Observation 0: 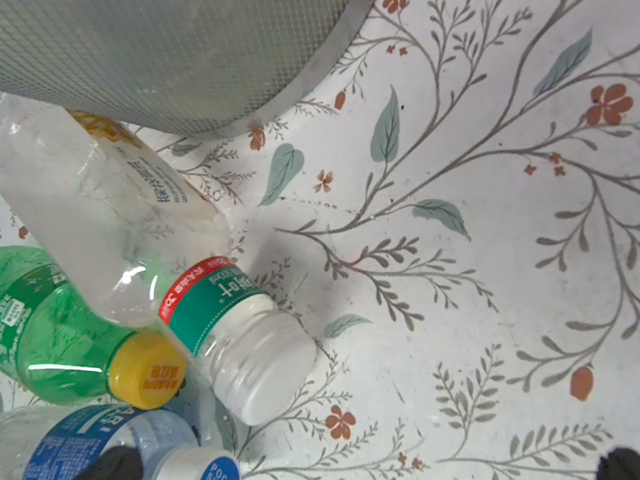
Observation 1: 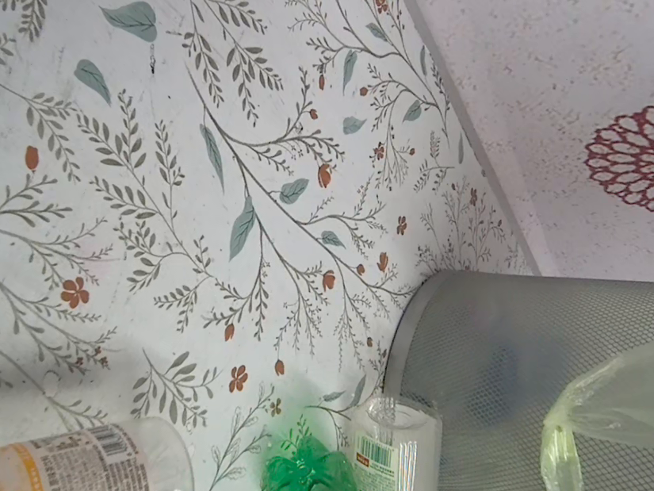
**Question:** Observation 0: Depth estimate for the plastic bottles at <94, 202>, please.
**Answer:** ~22.4 centimeters

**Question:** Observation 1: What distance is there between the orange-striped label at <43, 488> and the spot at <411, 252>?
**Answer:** ~36.5 centimeters

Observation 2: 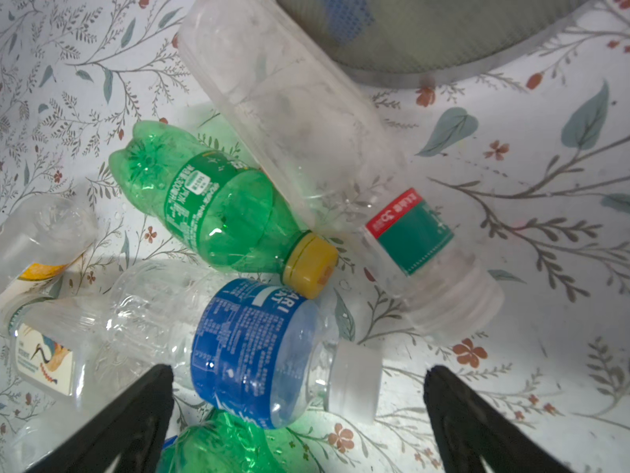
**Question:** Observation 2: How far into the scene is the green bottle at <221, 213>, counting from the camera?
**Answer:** ~13.3 centimeters

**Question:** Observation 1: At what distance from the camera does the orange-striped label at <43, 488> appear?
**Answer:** ~19.8 centimeters

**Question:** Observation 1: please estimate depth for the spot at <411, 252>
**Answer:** ~50.2 centimeters

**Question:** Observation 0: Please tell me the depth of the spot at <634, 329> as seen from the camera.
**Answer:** ~15.4 centimeters

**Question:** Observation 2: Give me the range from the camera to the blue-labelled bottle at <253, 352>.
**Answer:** ~11.7 centimeters

